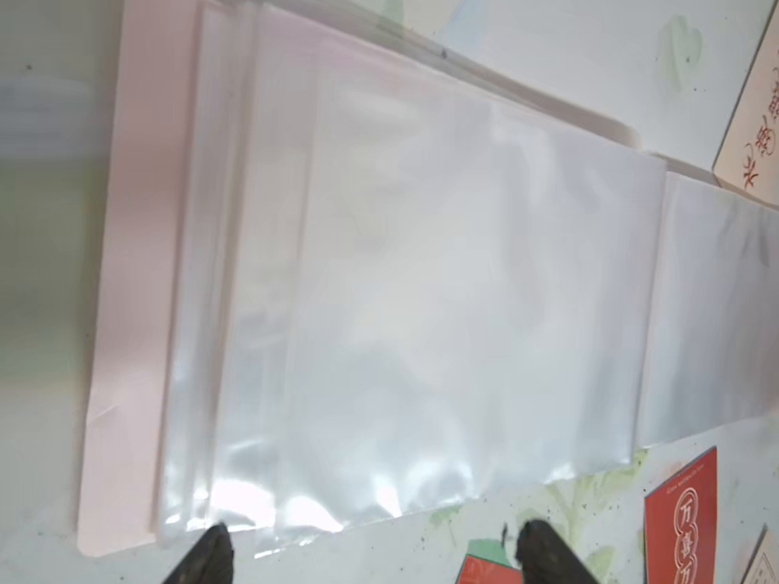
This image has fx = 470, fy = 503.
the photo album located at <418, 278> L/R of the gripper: right
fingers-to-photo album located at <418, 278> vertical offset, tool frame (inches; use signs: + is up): +0.5
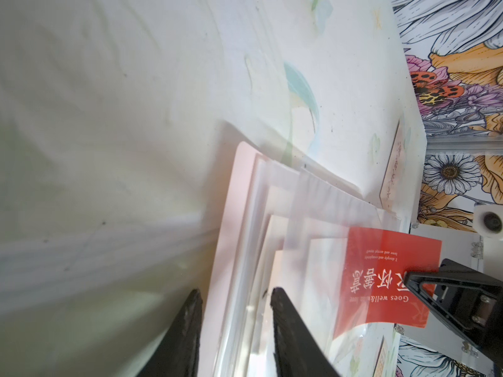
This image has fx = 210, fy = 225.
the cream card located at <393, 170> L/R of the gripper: right
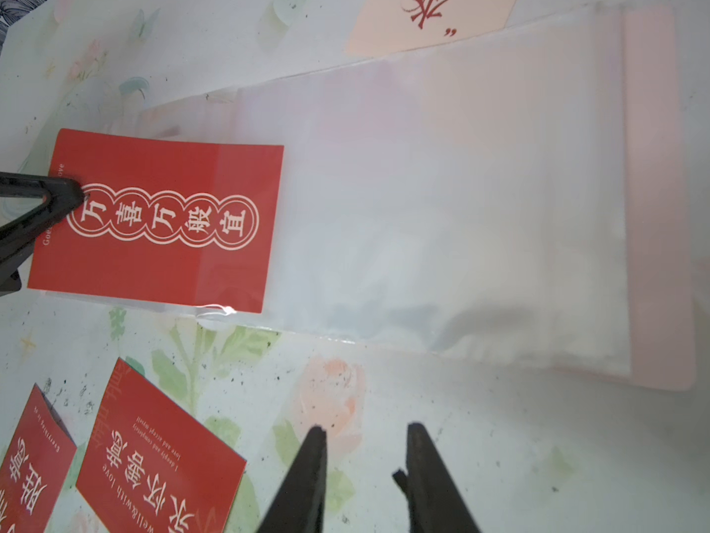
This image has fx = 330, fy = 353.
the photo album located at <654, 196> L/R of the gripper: right
